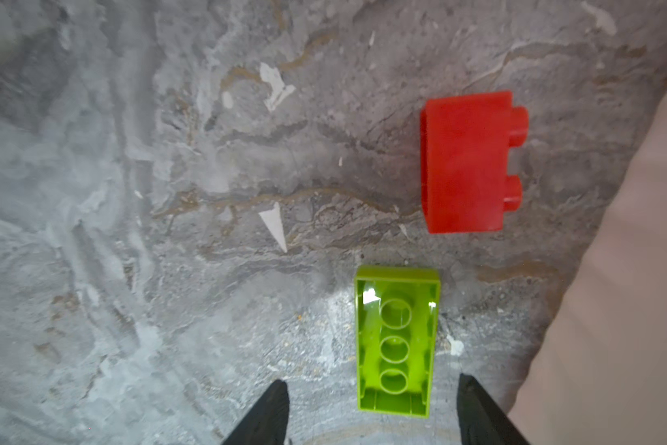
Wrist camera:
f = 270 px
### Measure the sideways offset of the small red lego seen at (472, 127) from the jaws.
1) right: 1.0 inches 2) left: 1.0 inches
1

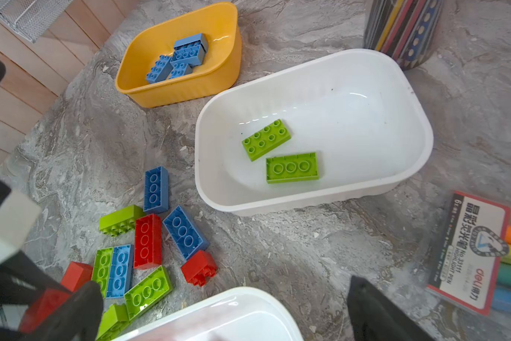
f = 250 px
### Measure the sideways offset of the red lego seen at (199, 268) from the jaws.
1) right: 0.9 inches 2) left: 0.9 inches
2

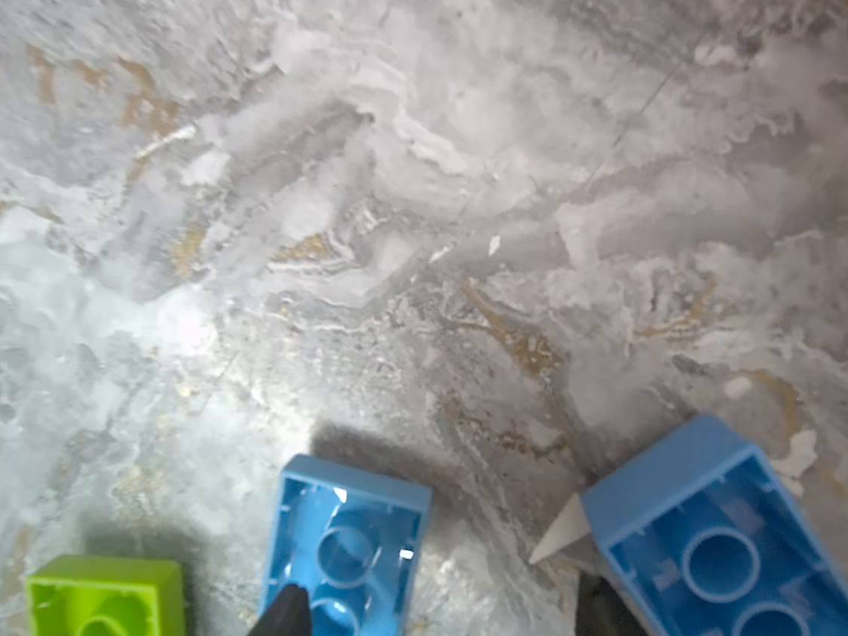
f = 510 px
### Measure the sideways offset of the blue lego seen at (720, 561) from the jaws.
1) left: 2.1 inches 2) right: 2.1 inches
2

